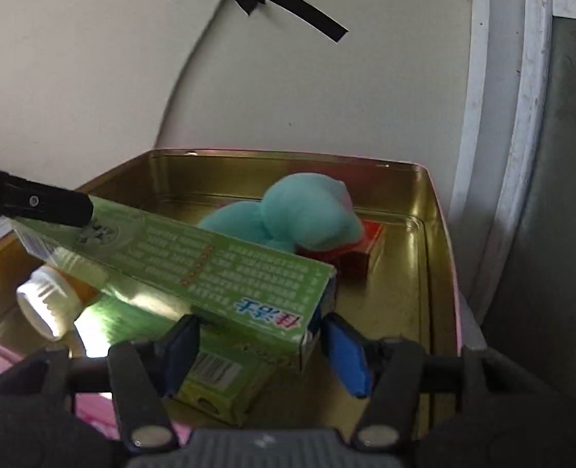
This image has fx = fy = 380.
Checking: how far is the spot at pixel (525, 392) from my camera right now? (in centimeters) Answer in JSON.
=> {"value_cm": 7}
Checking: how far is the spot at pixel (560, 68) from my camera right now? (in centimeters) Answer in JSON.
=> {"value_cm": 27}
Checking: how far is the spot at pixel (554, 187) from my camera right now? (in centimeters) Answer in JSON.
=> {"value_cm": 31}
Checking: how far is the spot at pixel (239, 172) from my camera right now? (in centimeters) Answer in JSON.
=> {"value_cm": 40}
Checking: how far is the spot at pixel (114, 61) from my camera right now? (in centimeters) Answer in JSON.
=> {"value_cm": 38}
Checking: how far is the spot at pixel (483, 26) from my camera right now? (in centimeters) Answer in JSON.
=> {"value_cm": 32}
